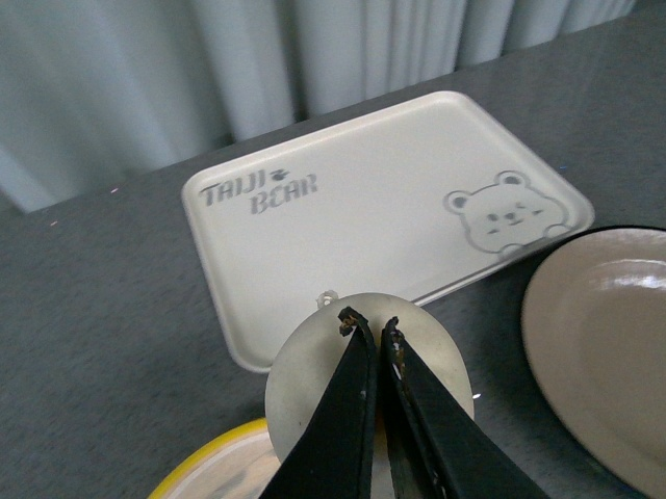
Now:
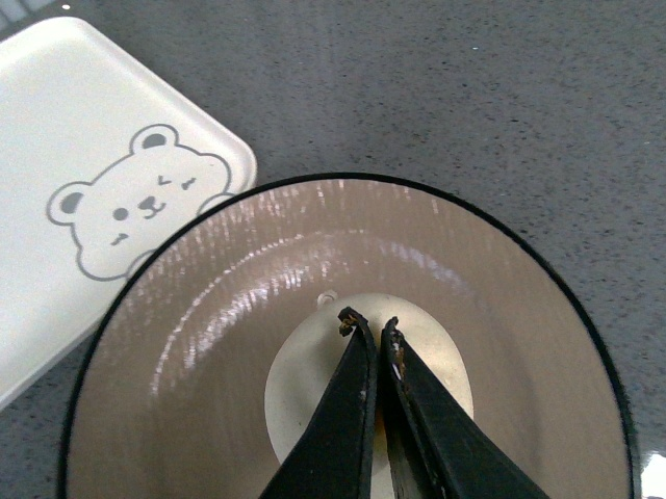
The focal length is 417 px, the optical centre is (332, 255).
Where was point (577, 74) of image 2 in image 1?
out of view
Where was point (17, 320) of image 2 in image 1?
[431, 258]
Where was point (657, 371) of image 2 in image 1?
out of view
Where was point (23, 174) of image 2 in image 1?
[425, 178]
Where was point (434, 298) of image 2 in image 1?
out of view
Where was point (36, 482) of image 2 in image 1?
hidden
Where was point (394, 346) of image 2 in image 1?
on the gripper
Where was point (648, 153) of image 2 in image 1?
out of view
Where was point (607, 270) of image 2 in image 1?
out of view
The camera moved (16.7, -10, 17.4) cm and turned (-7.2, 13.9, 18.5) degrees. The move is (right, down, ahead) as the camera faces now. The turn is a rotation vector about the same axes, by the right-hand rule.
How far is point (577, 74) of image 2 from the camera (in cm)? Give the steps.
In image 1: out of view, so can't triangulate
Estimated depth ≈ 30.3 cm
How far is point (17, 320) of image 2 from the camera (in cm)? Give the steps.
In image 1: (431, 258)
Lens distortion: small
With the camera's turn undone = (431, 258) rotated by (7.2, -13.9, -18.5) degrees = (318, 192)
Shift in x = 318 - 17 = 301 px
Pixels from centre = 318 - 332 = -14 px
Depth = (focal length × move right - pixels from centre × move ahead) / shift = (417 × 16.7 - (-14) × 17.4) / 301 = (6963.9 - (-243.6)) / 301 = 7207.5 / 301 = 23.9 cm
